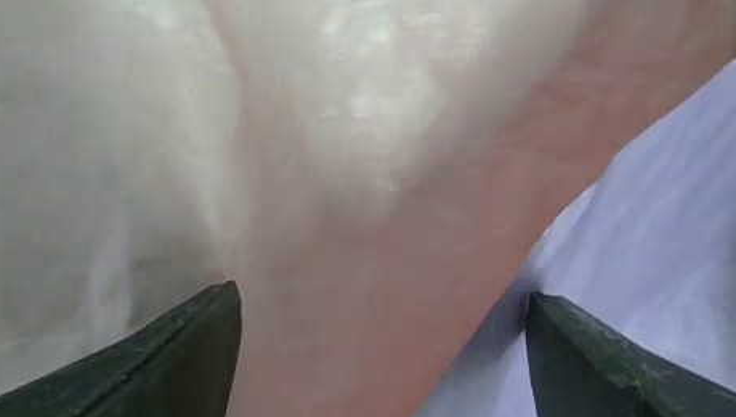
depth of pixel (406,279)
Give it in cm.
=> About 18.8 cm from the camera.
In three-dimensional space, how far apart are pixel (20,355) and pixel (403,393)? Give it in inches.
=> Best guess: 3.9 in.
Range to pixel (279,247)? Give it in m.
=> Pixel (279,247) sits about 0.173 m away.
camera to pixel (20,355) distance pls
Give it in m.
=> 0.156 m.
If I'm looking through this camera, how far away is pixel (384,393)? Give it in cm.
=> 19.3 cm.
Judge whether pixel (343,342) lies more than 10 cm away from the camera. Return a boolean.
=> true
